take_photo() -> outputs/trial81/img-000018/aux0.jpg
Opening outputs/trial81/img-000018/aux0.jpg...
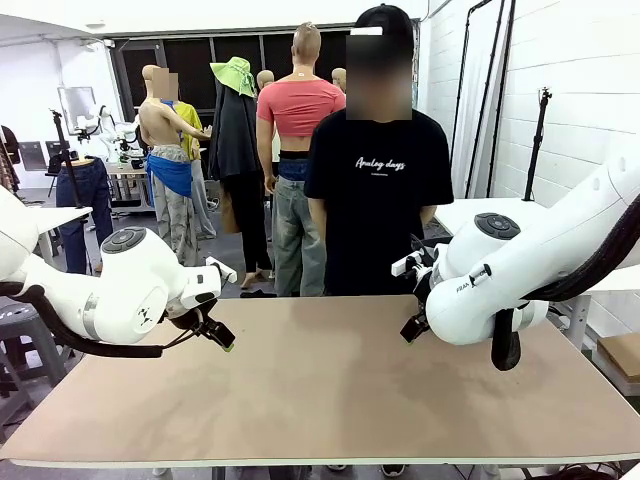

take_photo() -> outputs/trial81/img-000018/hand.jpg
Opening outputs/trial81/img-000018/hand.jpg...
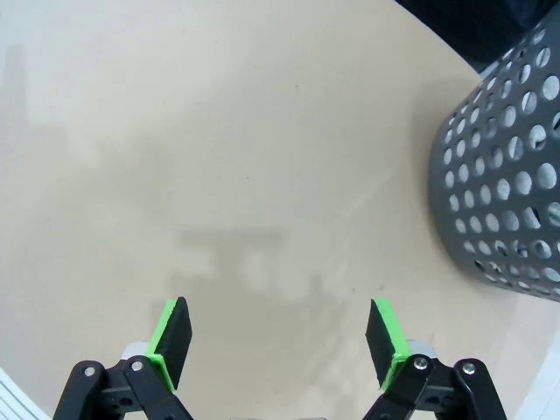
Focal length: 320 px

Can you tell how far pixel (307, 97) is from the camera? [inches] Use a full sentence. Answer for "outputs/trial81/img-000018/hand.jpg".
Pixel (307, 97) lies at roughly 10.5 inches from the camera.
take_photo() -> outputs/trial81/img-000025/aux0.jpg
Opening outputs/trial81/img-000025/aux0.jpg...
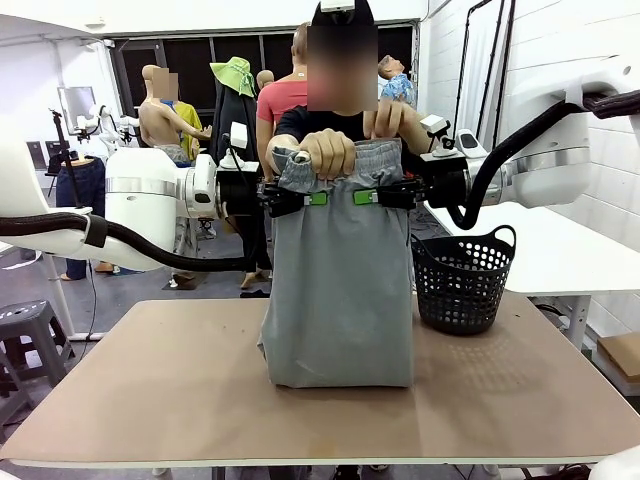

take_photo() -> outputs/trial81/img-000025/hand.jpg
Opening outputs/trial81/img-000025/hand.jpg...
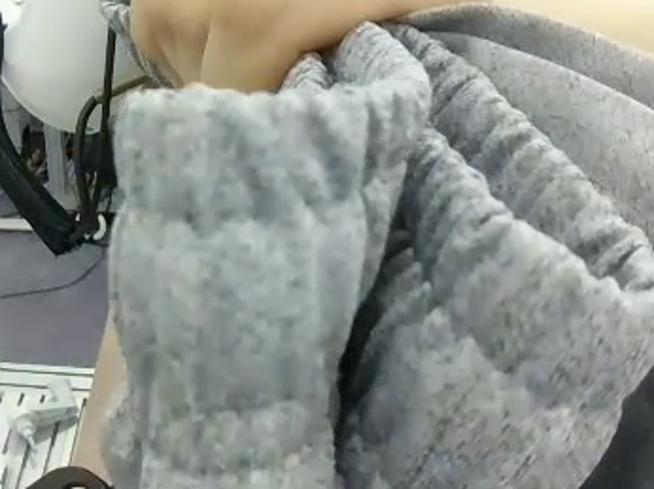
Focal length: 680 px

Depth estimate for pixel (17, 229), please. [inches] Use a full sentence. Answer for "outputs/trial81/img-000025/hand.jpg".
Pixel (17, 229) appears at a camera distance of 94.3 inches.
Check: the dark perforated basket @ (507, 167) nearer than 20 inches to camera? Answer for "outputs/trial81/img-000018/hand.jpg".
yes
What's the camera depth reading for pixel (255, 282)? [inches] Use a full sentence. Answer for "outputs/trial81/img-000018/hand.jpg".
As far as I can tell, pixel (255, 282) is 9.5 inches from the camera.
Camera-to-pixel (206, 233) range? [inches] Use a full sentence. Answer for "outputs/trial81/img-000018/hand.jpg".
Pixel (206, 233) appears at a camera distance of 9.4 inches.
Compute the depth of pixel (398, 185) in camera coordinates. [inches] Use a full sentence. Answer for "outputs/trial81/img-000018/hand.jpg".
Pixel (398, 185) lies at roughly 10.8 inches from the camera.
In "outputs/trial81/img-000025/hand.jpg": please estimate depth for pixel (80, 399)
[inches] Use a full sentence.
The photo places pixel (80, 399) at a depth of 33.9 inches.
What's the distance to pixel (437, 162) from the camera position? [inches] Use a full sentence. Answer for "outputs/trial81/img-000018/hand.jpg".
From where the picture was taken, pixel (437, 162) is about 10.1 inches away.
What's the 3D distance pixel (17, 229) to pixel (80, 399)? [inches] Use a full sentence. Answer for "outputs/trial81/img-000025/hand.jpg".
The 3D distance between pixel (17, 229) and pixel (80, 399) comes to 69.4 inches.
